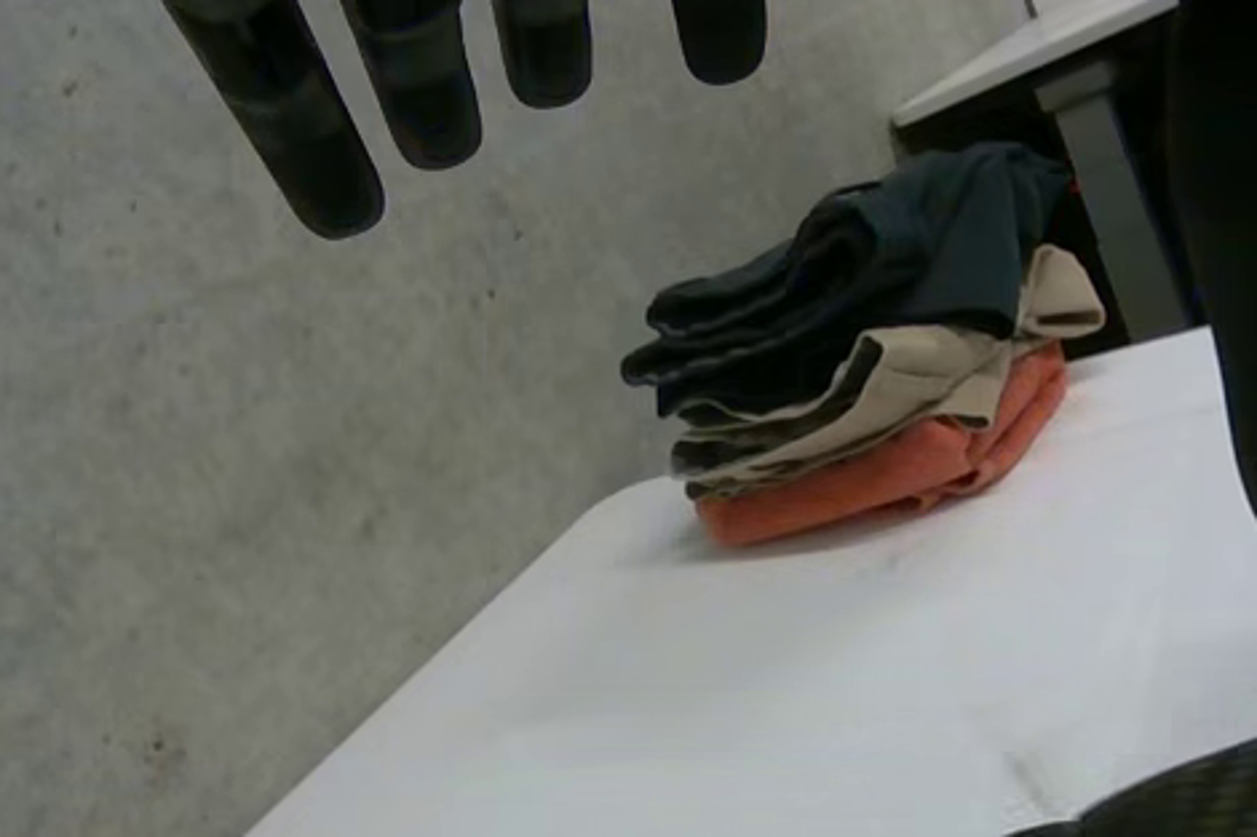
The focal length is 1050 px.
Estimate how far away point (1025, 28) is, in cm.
226.8
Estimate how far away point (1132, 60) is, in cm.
155.1
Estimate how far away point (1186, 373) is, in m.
0.625
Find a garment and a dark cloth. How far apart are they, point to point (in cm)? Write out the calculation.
Garment: at (937, 461), depth ≈ 57.2 cm
Dark cloth: at (924, 247), depth ≈ 55.7 cm
Difference in the image plane ≈ 11.4 cm
Depth difference = 57.2 - 55.7 = 1.5 cm
Straight-line distance = sqrt(difference in the image plane^2 + depth difference^2) = sqrt(11.4^2 + 1.5^2) = 11.5 cm
